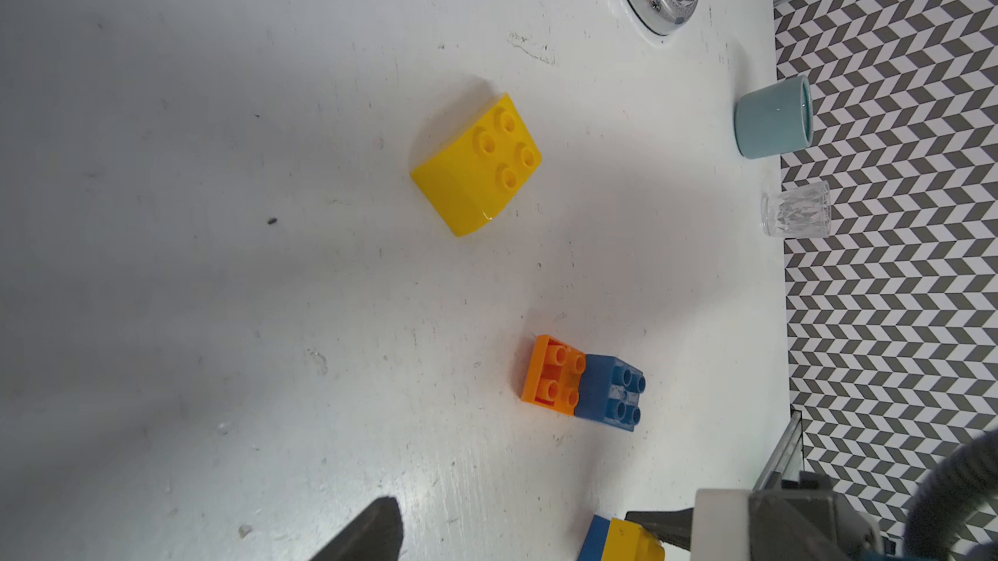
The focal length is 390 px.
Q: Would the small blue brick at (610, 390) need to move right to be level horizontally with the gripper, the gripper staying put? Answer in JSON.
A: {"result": false}
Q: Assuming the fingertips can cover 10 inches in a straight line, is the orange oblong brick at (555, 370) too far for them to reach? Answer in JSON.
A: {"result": false}
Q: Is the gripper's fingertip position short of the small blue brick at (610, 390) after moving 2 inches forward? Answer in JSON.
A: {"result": true}
